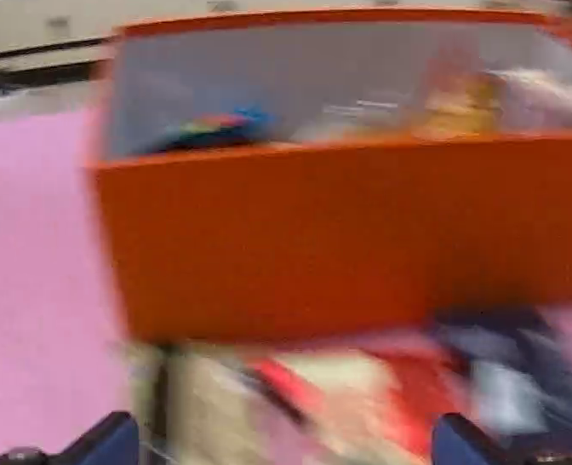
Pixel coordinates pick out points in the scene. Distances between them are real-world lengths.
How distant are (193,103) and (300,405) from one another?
21.2 cm

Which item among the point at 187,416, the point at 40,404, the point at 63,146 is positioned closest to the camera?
the point at 187,416

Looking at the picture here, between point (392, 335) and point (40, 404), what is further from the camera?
point (392, 335)

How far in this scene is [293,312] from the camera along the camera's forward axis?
0.890 feet

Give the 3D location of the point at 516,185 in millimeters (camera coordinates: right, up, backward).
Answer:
(94, 20, -248)

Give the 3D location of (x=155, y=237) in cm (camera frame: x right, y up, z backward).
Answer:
(-4.9, -0.1, -23.6)

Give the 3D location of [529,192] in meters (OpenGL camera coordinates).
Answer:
(0.101, 0.017, -0.252)

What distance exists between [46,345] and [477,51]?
0.307 meters

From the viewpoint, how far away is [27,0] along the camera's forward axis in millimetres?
1344

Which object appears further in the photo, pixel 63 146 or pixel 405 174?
pixel 63 146

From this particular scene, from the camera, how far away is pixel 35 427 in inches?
9.64

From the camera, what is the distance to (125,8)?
55.36 inches

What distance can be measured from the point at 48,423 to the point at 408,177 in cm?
17.9

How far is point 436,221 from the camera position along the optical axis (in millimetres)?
253

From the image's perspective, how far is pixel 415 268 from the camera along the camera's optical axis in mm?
267

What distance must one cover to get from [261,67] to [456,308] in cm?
18.2

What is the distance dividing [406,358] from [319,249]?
0.180 feet

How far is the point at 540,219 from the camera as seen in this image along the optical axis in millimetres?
262

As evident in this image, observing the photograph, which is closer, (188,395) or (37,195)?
(188,395)

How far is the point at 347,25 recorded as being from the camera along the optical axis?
0.365 metres

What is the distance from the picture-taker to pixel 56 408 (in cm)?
25.3

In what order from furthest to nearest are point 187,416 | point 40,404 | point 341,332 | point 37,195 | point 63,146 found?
point 63,146 > point 37,195 > point 341,332 > point 40,404 > point 187,416

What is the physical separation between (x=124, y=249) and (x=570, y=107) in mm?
221
